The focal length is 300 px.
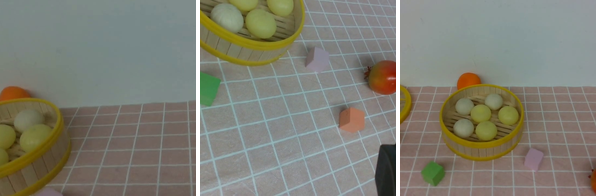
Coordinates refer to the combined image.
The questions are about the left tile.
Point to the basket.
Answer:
(1,173)

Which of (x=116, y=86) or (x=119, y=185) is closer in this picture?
(x=119, y=185)

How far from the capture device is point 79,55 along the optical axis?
1.969 feet

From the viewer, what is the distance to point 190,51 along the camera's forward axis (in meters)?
0.544

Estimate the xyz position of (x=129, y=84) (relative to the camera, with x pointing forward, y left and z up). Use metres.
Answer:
(0.610, -0.065, 0.027)

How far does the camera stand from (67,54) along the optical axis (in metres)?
0.605

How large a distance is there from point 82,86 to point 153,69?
0.154 metres

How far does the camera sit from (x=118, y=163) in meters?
0.479

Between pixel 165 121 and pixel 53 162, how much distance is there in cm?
21.6

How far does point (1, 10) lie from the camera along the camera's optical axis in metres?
0.588

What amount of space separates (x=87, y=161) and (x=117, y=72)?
195 millimetres

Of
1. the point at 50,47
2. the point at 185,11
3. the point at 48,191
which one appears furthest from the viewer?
the point at 50,47

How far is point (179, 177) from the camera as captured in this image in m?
0.422

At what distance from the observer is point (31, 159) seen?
446 mm

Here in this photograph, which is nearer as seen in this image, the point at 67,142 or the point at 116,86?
the point at 67,142

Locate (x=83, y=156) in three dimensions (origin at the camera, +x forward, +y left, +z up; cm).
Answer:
(51.7, 2.4, -10.0)

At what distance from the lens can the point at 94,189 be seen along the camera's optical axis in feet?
1.448

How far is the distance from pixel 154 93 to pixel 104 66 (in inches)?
4.57
